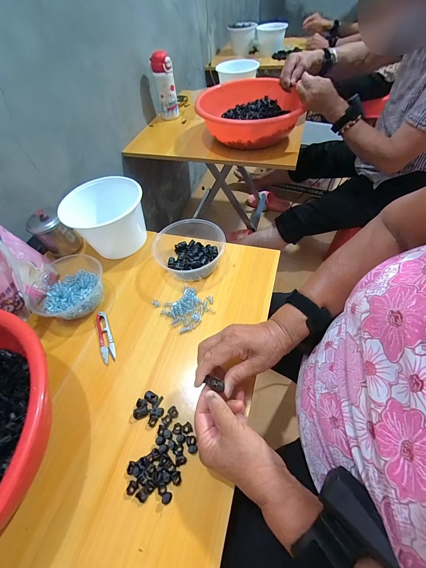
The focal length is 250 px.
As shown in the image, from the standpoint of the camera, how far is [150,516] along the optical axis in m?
0.299

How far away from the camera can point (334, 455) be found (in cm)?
26.0

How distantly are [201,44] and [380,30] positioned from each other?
32.85 inches

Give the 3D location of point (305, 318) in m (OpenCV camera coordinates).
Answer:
(0.125, 0.047, 0.332)

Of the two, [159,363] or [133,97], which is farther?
[133,97]

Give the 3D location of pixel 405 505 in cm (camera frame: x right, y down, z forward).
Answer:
(13.4, 15.4, 17.2)

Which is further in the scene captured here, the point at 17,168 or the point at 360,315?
the point at 17,168

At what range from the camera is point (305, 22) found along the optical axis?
1.423m

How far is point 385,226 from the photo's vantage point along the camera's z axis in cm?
31.1

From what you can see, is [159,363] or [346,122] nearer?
[159,363]

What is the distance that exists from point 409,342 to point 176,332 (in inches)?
13.08

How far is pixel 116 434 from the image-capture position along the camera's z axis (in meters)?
0.355

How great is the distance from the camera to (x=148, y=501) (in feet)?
1.009

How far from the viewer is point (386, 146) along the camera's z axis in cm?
63.8

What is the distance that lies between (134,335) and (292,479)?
313 millimetres

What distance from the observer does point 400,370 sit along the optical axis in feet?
0.633

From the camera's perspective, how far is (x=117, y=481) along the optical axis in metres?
0.322

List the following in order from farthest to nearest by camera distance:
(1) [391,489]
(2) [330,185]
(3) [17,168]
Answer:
1. (2) [330,185]
2. (3) [17,168]
3. (1) [391,489]

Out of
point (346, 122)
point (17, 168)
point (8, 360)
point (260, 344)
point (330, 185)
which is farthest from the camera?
point (330, 185)

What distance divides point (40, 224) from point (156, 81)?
719mm

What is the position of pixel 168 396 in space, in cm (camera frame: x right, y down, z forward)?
(-6.8, 17.1, 37.6)

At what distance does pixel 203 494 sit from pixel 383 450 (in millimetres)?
232

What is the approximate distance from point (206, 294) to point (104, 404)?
0.813ft
